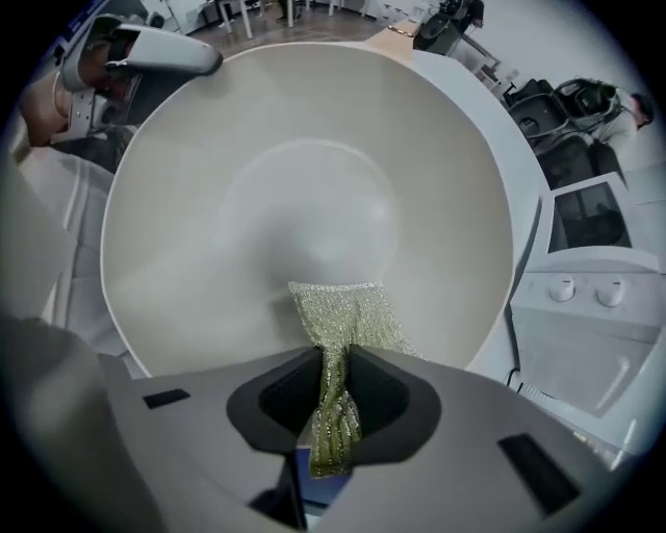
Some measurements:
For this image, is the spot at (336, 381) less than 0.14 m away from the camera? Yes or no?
yes

